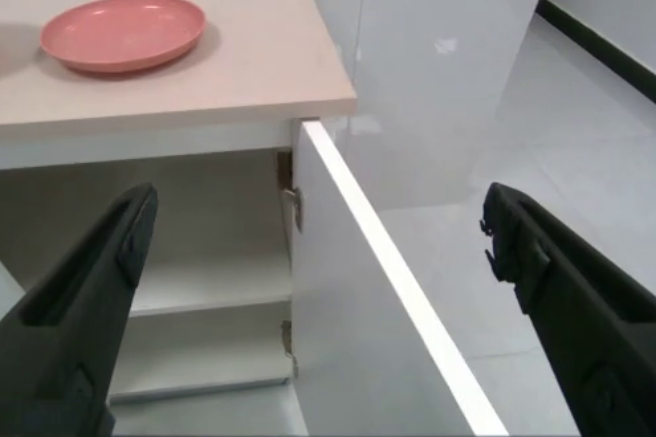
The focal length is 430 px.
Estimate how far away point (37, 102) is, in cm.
37.5
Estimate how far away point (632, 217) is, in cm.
132.2
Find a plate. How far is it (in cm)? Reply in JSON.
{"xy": [122, 31], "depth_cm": 47.2}
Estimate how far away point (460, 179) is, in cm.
136.4
